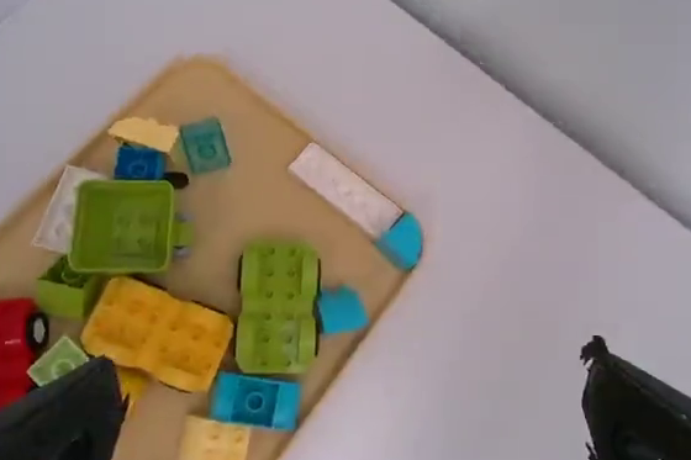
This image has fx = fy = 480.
How far past the fingertips, in the pointing direction, is the tray at pixel (243, 196)?
[A] 430 mm
[B] 286 mm
-> B
How far to the side of the end effector does the tray at pixel (243, 196) lie?
[A] left by 89 mm
[B] right by 89 mm
-> A
